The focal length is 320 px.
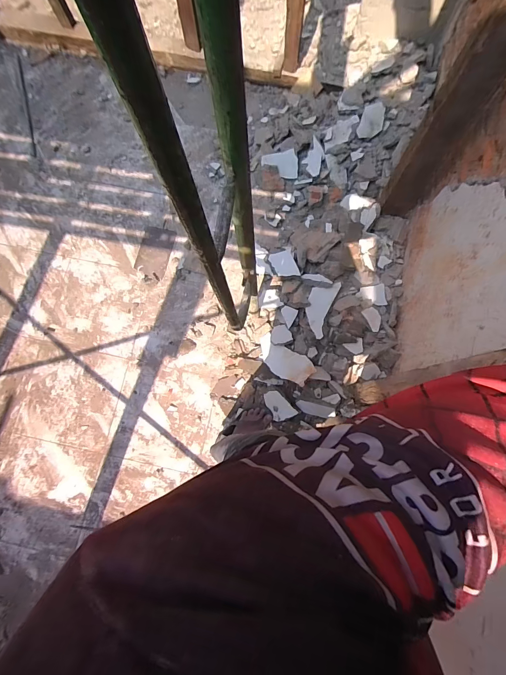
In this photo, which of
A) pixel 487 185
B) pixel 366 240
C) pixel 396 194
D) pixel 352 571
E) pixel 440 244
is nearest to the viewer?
pixel 352 571

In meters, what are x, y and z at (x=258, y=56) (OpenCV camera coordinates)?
(0.025, -1.381, 1.591)

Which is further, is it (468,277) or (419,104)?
(419,104)

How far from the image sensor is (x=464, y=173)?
102.5cm

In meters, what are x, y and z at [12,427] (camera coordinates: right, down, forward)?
(-0.958, 0.359, 1.287)

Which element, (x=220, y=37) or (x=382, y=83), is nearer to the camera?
(x=220, y=37)

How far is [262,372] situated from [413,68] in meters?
1.494

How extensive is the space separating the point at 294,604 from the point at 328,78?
1911 millimetres

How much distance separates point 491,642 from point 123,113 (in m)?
2.159

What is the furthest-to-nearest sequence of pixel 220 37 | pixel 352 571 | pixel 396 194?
pixel 396 194 → pixel 220 37 → pixel 352 571

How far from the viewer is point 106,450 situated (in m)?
1.288

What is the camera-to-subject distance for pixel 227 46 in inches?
13.01

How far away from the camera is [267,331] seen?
4.449ft

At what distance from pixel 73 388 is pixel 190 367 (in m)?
0.482

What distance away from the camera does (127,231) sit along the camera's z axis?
4.847 feet

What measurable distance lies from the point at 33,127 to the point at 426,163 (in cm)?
178.4

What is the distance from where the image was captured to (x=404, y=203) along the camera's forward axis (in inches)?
49.05

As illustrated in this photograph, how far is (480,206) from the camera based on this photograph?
86.0 centimetres

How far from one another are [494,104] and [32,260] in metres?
1.800

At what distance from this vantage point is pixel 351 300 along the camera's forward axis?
131.2 cm

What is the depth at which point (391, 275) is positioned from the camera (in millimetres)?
1328

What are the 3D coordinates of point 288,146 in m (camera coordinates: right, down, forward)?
(0.164, -0.871, 1.477)
